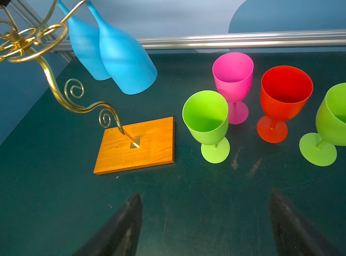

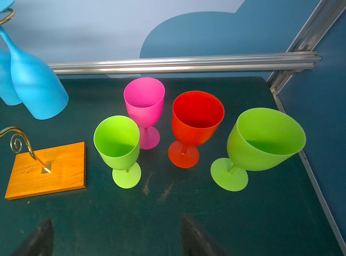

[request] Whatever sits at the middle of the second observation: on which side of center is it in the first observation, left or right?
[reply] Right.
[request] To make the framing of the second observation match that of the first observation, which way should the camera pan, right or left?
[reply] Left.
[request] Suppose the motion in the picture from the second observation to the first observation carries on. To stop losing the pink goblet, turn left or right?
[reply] Right.
